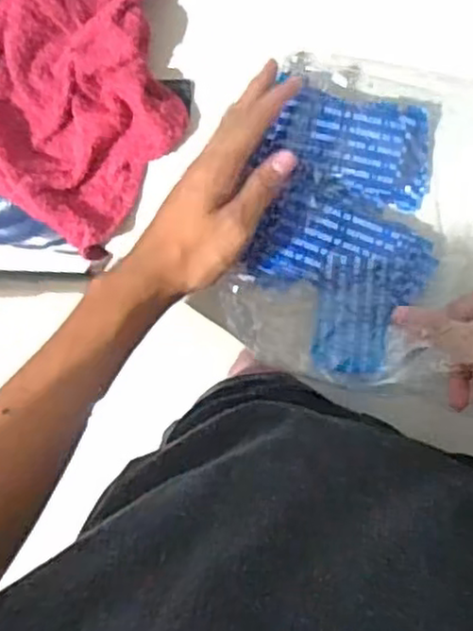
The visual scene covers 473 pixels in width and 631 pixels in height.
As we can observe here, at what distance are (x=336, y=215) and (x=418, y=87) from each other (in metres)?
0.113

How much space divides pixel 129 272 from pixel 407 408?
0.728 ft

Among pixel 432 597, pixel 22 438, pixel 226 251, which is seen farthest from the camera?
pixel 226 251

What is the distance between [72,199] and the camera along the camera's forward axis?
50.8cm

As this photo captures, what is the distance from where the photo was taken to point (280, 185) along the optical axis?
443mm

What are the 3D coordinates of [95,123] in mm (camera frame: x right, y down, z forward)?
(-96, -135, 501)

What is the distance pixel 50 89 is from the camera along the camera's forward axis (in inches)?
20.22

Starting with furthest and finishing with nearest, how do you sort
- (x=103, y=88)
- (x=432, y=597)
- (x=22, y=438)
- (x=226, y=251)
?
(x=103, y=88) > (x=226, y=251) > (x=22, y=438) > (x=432, y=597)

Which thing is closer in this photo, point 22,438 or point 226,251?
point 22,438

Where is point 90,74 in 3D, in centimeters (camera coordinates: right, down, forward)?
(-9.9, -16.9, 49.8)

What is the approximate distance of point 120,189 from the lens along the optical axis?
1.672 ft

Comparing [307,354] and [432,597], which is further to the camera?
[307,354]

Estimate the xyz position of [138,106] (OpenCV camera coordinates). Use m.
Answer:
(-0.066, -0.147, 0.494)

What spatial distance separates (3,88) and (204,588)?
15.49 inches

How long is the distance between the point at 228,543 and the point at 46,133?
352 millimetres

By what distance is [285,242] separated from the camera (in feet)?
1.539

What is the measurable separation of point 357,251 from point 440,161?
9.2cm

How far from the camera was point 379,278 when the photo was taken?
18.53 inches

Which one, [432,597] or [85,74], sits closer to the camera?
[432,597]

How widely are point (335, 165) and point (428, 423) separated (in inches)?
7.89

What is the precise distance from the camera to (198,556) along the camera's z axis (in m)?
0.267

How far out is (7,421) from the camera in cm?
38.9

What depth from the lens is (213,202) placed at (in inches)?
16.98
